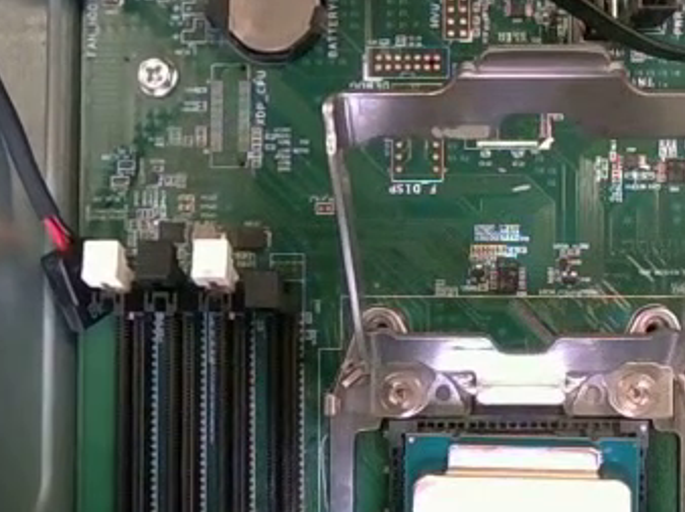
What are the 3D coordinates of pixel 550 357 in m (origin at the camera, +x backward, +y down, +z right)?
(-0.150, 0.020, 0.040)

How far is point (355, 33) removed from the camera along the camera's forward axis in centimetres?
17.0

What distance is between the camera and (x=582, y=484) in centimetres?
13.8

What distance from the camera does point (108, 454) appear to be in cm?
16.8

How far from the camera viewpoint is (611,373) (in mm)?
149

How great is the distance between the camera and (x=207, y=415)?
16.5 cm

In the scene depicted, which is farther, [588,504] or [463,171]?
[463,171]

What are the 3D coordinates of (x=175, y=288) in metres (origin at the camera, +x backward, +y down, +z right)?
(-0.156, 0.006, -0.031)

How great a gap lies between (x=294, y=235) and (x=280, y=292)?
0.065 feet

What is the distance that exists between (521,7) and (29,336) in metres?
0.118

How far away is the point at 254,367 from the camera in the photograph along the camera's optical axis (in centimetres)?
16.5

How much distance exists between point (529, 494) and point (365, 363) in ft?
0.134

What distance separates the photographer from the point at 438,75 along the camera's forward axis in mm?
166

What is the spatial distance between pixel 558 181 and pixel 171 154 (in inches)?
3.16

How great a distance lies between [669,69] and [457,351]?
0.073 metres

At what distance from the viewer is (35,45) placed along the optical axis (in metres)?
0.168

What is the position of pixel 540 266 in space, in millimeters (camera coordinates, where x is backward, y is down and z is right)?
(-159, 2, 40)

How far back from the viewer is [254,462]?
163 mm

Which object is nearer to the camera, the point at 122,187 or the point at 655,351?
the point at 655,351

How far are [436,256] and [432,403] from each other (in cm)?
3.0

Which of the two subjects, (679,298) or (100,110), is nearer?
(679,298)
